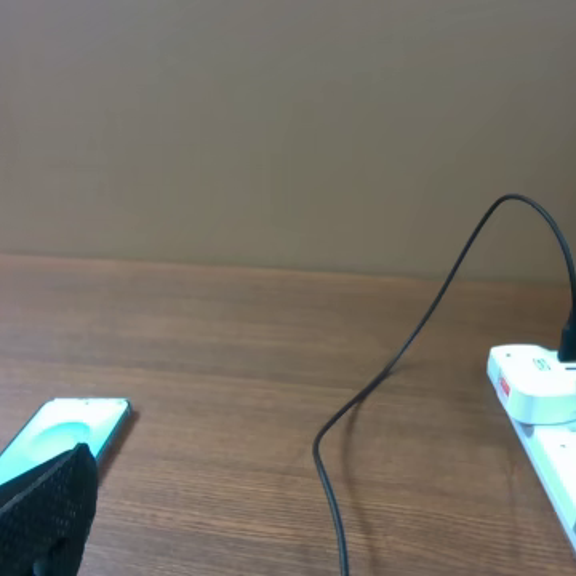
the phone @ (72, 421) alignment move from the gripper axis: 8 inches left; 7 inches down
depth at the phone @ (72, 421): 15 inches
